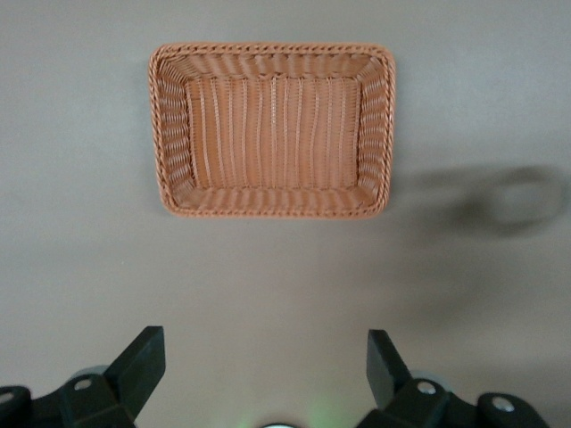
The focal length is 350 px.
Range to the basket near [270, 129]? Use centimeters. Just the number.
55
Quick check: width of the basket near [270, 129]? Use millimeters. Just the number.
243
